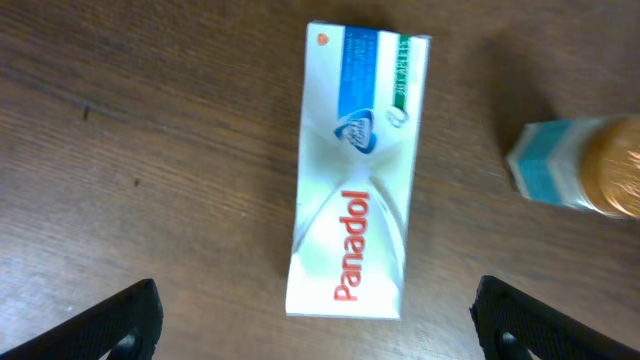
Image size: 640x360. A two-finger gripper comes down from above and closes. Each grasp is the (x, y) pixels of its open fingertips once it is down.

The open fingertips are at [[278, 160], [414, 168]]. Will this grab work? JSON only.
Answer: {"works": true}

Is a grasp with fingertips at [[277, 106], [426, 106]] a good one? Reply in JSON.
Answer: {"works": true}

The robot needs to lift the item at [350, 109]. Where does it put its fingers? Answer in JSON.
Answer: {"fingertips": [[271, 168], [418, 180]]}

